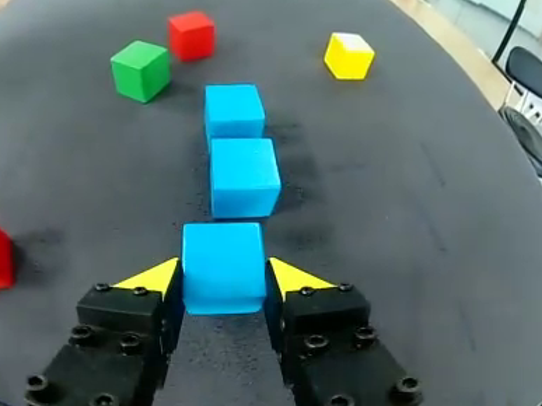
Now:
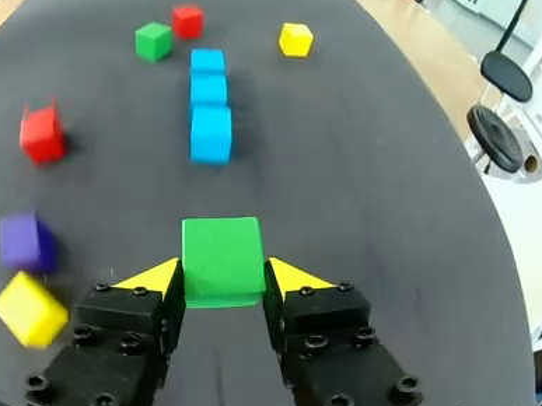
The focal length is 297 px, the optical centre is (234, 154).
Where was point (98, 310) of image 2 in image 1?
on the gripper
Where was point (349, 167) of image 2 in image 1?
[447, 253]
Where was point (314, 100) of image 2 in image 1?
[389, 148]
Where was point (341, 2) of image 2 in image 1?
[374, 0]
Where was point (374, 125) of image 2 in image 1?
[461, 176]
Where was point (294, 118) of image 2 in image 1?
[371, 185]
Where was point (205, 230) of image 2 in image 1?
moved
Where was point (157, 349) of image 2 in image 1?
on the gripper
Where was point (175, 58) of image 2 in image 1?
[179, 92]
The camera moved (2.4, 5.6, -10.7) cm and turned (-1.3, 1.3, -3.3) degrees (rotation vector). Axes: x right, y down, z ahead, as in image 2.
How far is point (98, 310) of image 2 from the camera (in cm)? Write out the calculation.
In image 1: it moves with the camera, so can't triangulate
Depth by eye ≈ 6.2 cm
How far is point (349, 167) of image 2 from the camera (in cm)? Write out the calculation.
In image 1: (447, 253)
Lens distortion: too large to triangulate
Depth by eye ≈ 25.6 cm
